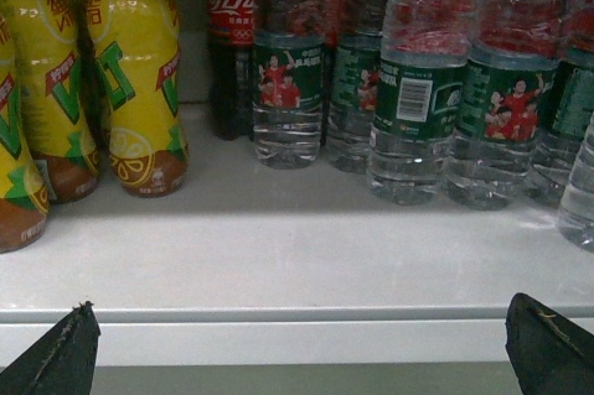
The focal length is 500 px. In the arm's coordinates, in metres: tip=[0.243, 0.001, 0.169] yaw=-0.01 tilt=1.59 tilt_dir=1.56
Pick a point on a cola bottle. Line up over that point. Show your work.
Cola bottle: at (232, 17)
Where the gripper would land: below the image
Offset right in the image ≈ -0.026 m
Offset up in the image ≈ 0.410 m
Image right, in the arm's axes = (cos(yaw), sin(yaw)) = (cos(-0.01), sin(-0.01)) = (1.000, -0.010)
Image up, in the arm's axes = (-sin(yaw), cos(yaw)) = (0.010, 1.000)
Move = offset right · image right + offset up · image up = -0.026 · (1.000, -0.010) + 0.410 · (0.010, 1.000) = (-0.022, 0.410) m
Target = tip + move = (0.243, 0.001) + (-0.022, 0.410) = (0.221, 0.411) m
Length of the move = √((-0.022)² + 0.410²) = 0.411 m
Lined up already (within 0.02 m)? 0.411 ≥ 0.02, so no
